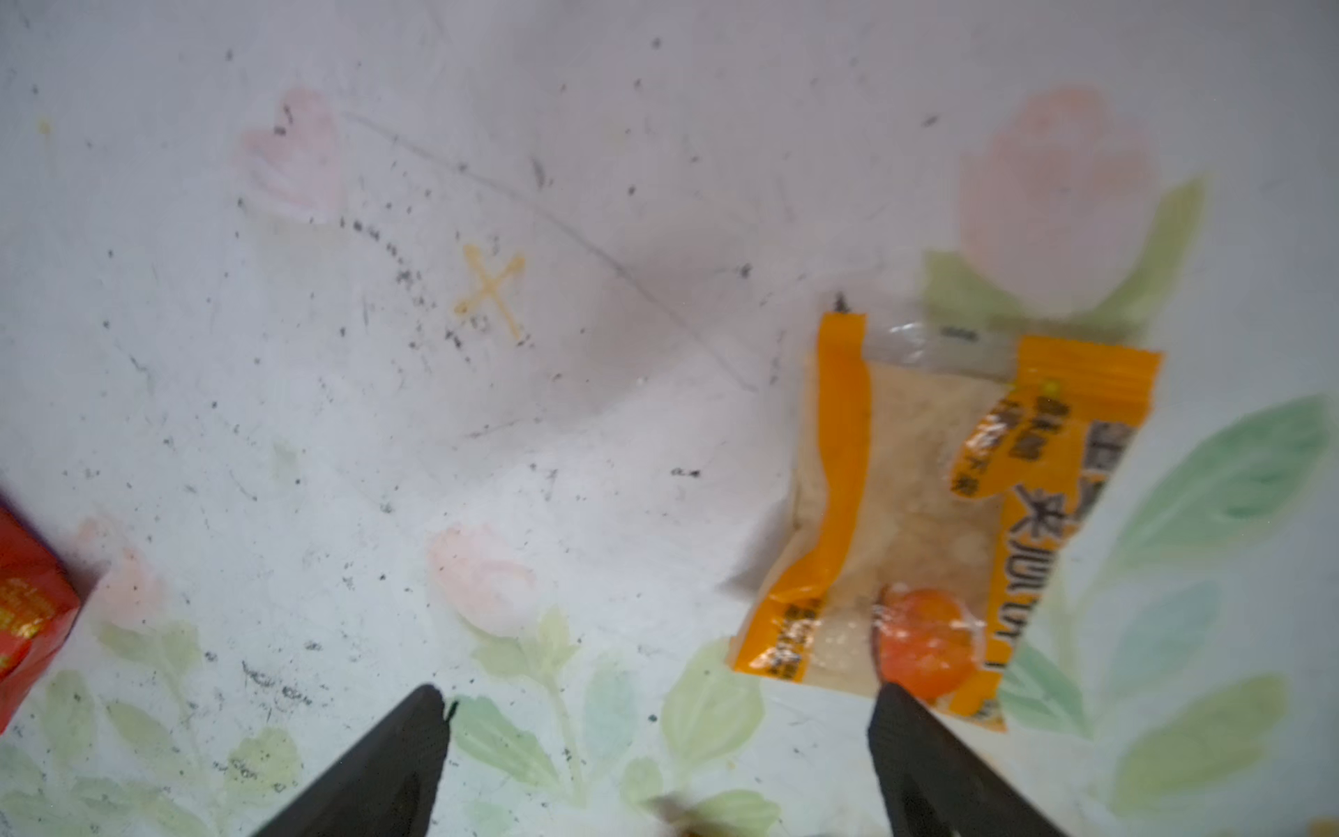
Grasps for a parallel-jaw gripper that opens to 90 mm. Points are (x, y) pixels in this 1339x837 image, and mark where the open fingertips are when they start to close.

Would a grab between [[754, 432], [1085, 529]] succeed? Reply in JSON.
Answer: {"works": true}

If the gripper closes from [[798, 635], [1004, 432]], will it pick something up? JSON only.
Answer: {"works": false, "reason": "too_narrow"}

